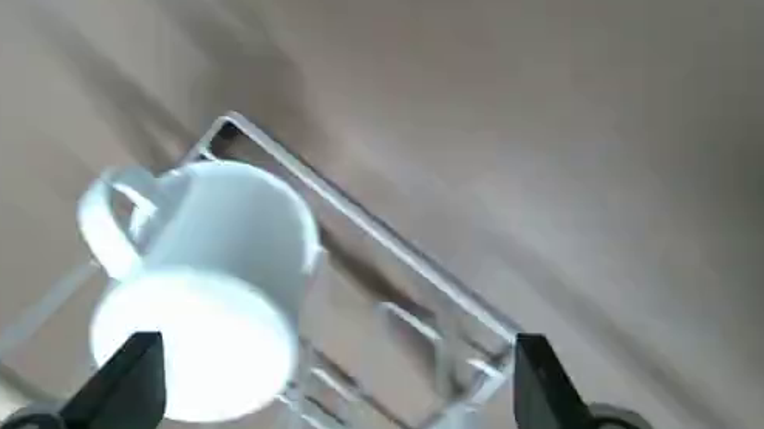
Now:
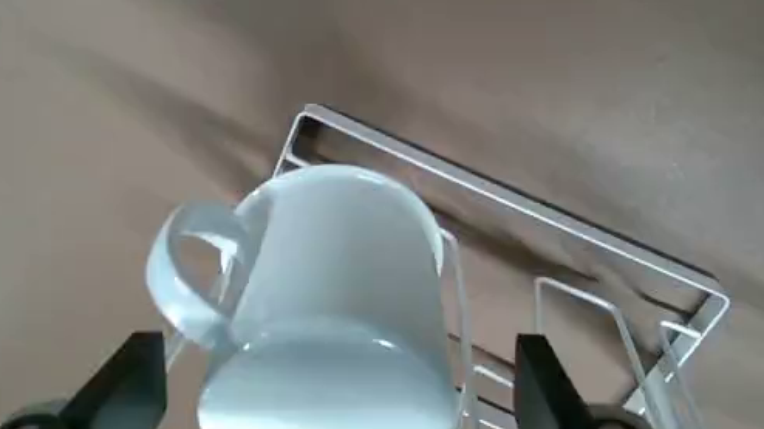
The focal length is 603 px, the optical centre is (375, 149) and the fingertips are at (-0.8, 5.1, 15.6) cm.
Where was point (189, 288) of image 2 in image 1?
[117, 226]
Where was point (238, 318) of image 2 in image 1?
[148, 258]
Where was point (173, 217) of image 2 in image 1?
[112, 172]
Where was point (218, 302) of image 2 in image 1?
[135, 243]
